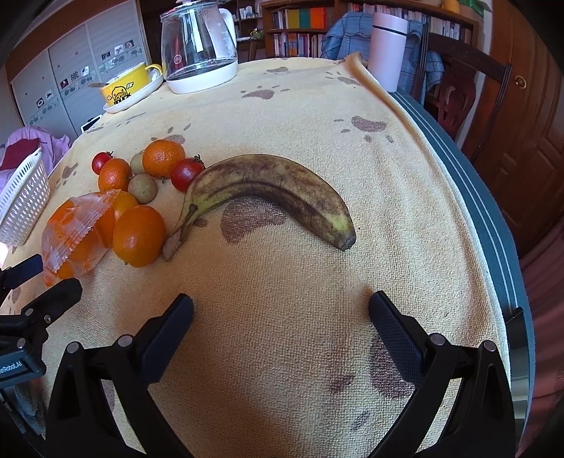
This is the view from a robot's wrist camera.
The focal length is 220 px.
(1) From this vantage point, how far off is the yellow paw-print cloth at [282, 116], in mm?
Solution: Looks like 223 mm.
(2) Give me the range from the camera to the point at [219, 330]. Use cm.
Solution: 10.5 cm, roughly.
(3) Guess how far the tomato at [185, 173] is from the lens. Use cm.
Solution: Around 15.0 cm.
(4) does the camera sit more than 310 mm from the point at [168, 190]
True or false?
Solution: false
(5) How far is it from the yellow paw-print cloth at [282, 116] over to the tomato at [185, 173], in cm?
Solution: They're about 13.6 cm apart.
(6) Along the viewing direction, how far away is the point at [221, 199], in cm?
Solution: 14.4 cm, roughly.
